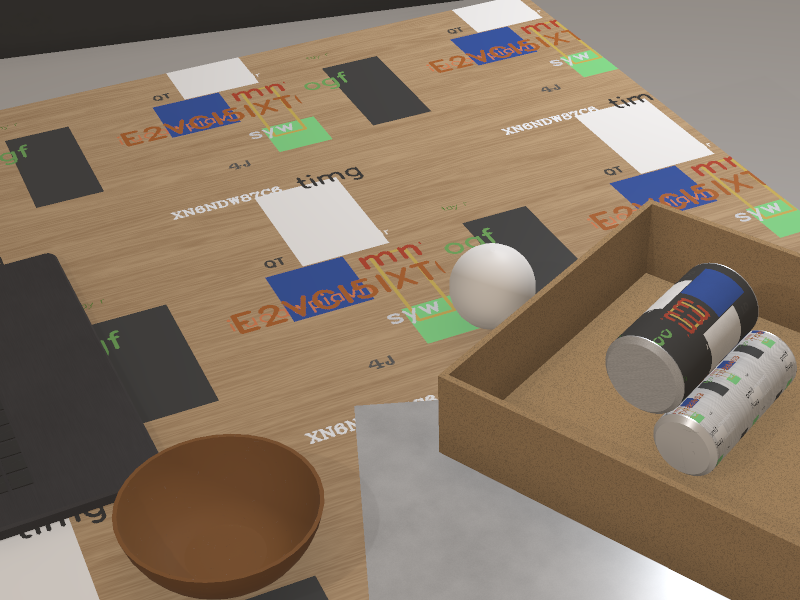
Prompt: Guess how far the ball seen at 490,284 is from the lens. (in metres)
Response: Roughly 1.187 m from the viewpoint.

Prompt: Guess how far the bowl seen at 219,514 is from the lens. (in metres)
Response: I'd estimate 1.056 m.

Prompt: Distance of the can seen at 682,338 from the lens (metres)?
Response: Maybe 1.050 m.

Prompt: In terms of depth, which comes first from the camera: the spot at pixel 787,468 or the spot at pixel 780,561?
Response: The spot at pixel 780,561 is closer to the camera.

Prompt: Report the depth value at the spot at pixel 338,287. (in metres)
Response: The depth is 1.291 m.

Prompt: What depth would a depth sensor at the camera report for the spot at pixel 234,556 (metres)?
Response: About 1.024 m.

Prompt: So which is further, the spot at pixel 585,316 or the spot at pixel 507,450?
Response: The spot at pixel 585,316, it's more distant.

